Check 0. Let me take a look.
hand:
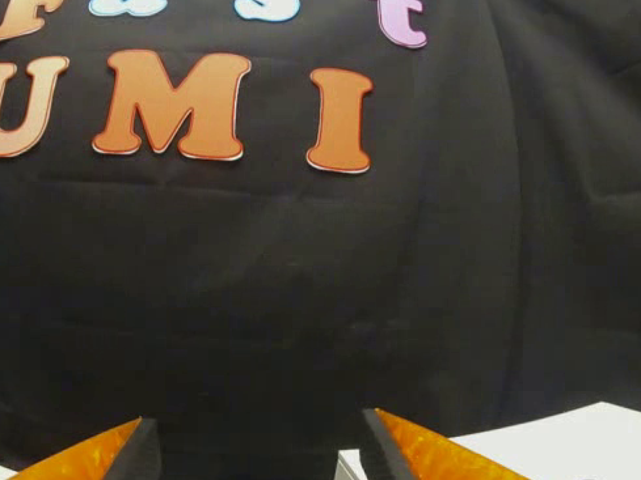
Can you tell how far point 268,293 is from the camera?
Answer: 108.5 cm
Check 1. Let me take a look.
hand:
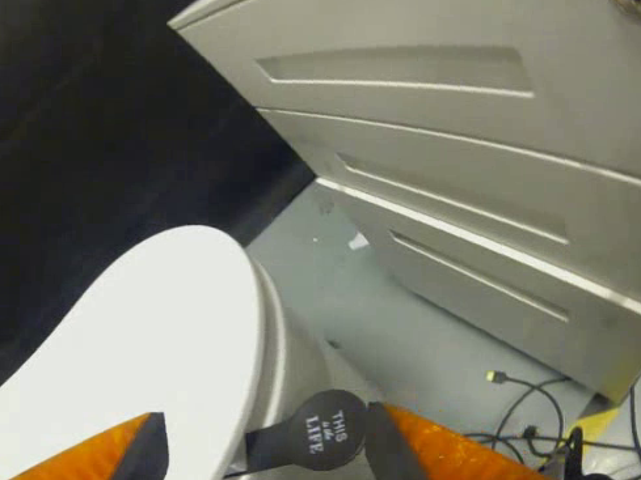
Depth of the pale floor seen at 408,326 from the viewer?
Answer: 52.3 cm
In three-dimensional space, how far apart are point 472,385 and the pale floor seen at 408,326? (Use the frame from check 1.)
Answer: 12.7 cm
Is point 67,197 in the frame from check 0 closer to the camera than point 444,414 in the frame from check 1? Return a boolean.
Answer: false
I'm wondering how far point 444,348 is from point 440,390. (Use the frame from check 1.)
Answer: 5.9 cm
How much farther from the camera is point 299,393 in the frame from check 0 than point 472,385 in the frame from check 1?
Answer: 67.4 cm
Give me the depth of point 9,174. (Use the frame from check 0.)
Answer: 97.3 cm
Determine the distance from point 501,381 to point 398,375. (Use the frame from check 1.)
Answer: 12.9 cm
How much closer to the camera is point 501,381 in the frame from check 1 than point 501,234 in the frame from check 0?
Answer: 71.5 cm
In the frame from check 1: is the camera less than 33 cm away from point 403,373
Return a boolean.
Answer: false
